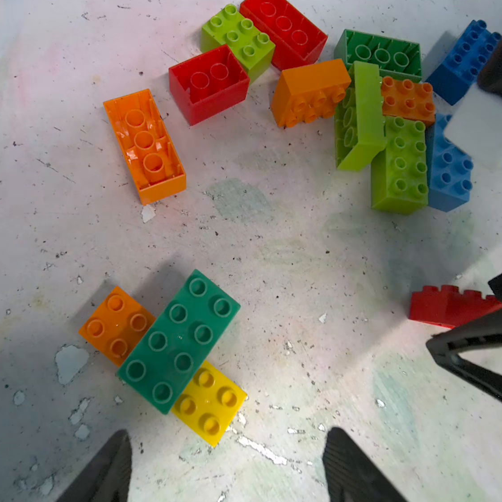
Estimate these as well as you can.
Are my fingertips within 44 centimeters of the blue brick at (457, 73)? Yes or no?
yes
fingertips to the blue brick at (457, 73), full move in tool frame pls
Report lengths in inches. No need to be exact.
The hand-frame displacement from the fingertips to the blue brick at (457, 73) is 7 inches right, 4 inches up and 9 inches forward.
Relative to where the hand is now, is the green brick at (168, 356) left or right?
Left, judging by the image.
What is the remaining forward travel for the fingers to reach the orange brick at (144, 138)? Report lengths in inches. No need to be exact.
Roughly 6 inches ahead of the tips.
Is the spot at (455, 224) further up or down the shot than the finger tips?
In the shot, the spot at (455, 224) appears further up.
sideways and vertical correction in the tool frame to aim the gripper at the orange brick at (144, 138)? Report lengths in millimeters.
The gripper should go 55 millimeters left and 67 millimeters up.
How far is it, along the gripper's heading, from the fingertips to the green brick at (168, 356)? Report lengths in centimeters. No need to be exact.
5 centimeters in the pointing direction.
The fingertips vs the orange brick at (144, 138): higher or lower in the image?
The fingertips are lower in the image.
